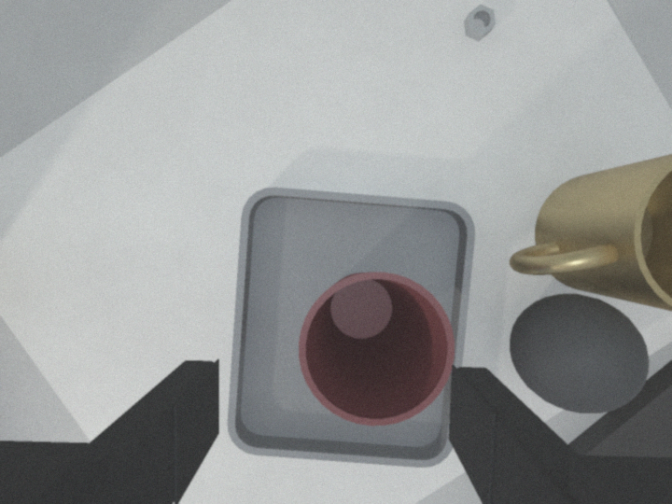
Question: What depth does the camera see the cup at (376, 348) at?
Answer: Close to 214 mm.

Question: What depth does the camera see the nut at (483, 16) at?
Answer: Close to 226 mm.

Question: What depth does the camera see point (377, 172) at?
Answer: Close to 234 mm.

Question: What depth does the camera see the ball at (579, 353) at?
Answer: Close to 178 mm.

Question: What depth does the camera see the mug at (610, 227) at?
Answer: Close to 171 mm.

